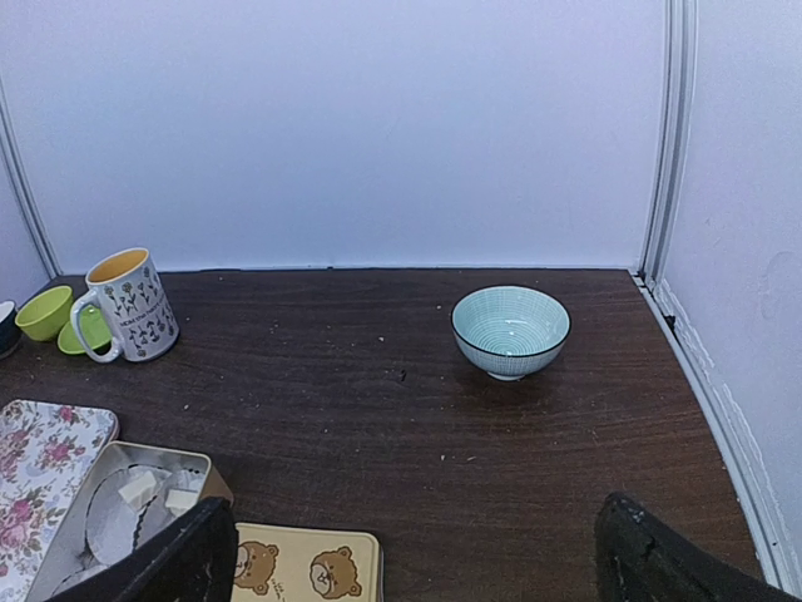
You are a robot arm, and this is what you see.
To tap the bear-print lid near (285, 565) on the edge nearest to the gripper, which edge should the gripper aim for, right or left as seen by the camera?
right
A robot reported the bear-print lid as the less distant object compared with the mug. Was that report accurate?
yes
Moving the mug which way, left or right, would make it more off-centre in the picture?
left
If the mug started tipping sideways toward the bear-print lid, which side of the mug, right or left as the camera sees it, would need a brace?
right
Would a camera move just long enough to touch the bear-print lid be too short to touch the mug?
yes
